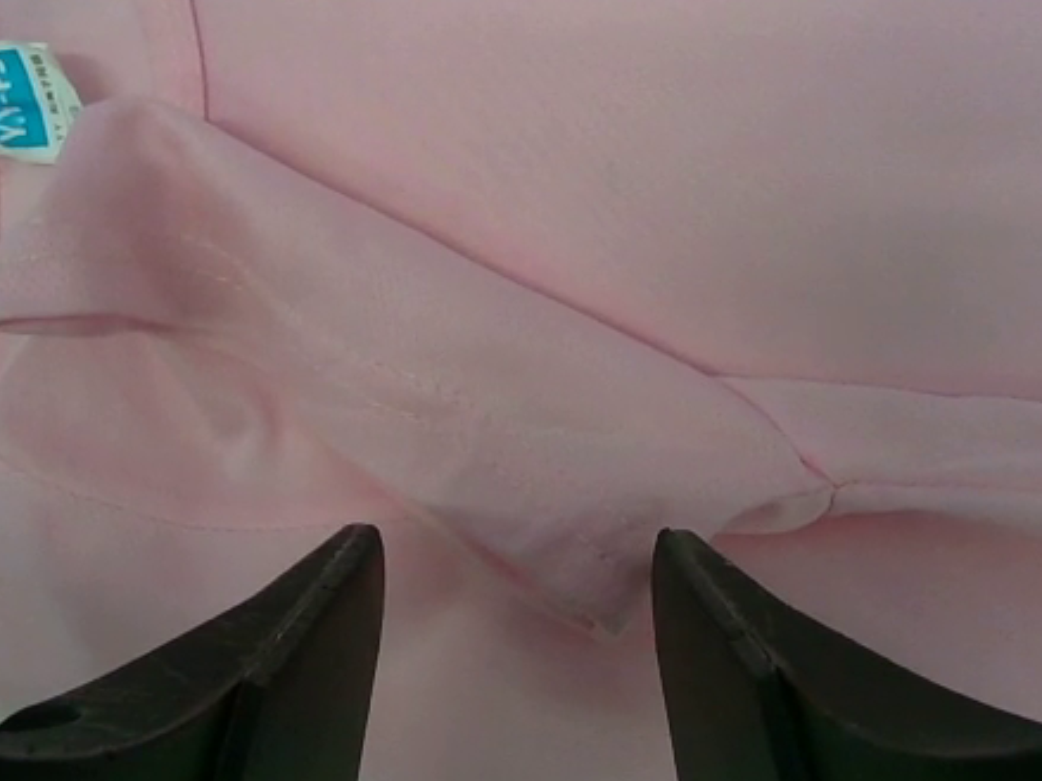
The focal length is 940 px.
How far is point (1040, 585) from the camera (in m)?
0.16
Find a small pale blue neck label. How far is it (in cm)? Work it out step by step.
Location: (24, 93)
Opposite edges: (17, 44), (40, 163)
Size in pixels = √((40 - 17)² + (163 - 44)²) = 121 px
Physical size ≈ 2.4 cm
Depth = focal length · physical size / size in pixels = 940 · 2.4 / 121 = 18.6 cm
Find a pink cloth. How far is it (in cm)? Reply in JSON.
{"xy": [525, 212], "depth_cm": 17.6}
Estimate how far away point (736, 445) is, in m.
0.17
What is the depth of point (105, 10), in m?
0.20
